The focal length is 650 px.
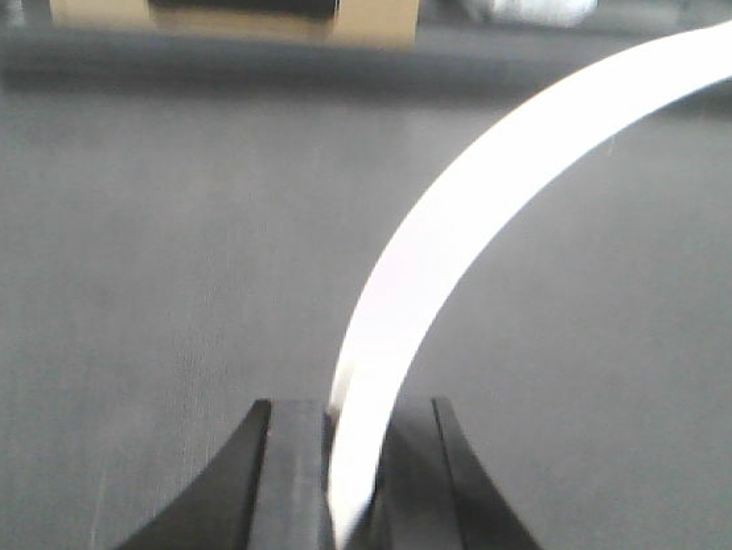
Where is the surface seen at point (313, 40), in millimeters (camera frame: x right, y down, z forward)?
(-66, -297, 819)

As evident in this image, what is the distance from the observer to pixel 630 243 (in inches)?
27.21

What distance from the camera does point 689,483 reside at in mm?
461

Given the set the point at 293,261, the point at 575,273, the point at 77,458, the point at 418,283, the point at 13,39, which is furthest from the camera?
the point at 13,39

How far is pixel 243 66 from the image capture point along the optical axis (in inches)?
32.15

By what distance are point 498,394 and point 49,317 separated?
34.7 cm

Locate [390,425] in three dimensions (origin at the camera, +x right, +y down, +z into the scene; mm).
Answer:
(4, 22, 98)

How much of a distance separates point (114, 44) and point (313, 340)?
1.635 ft

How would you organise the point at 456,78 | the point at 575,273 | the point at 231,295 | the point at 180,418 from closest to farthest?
the point at 180,418 < the point at 231,295 < the point at 575,273 < the point at 456,78

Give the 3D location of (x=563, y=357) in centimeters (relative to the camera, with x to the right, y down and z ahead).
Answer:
(16.0, 6.7, 54.1)

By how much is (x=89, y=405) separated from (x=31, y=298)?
12.6 cm

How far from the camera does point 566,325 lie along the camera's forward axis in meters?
0.572

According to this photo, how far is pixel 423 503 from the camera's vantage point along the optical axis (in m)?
0.082

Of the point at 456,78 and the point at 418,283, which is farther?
the point at 456,78

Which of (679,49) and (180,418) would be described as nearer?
(679,49)

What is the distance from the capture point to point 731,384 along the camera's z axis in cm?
54.6

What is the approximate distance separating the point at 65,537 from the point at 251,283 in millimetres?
245

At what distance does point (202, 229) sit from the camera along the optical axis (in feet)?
1.995

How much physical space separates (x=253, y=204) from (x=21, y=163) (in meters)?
0.242

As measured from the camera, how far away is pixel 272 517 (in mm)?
80

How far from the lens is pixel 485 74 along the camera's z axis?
0.879 m

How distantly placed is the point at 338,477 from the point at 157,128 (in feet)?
2.374

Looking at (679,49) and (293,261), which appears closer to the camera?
(679,49)
